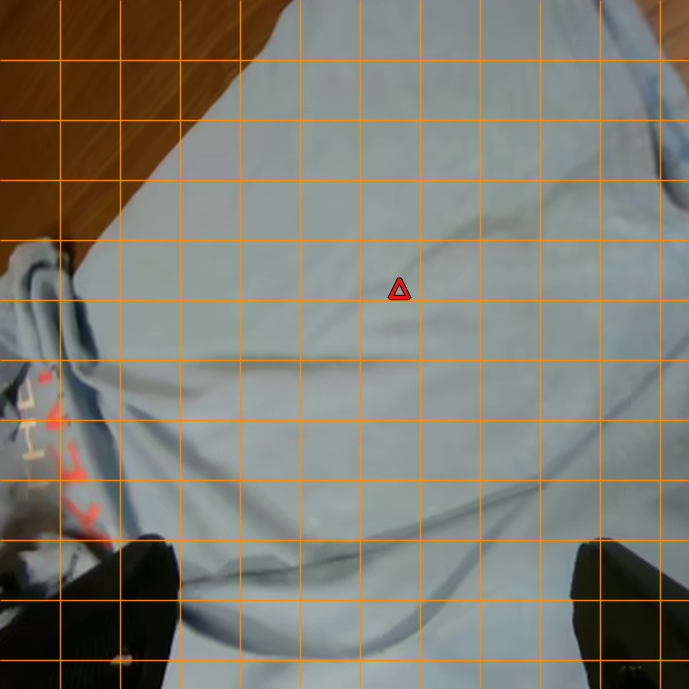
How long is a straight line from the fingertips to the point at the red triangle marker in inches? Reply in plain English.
Straight-line range from the fingertips to the point at the red triangle marker: 7.9 inches.
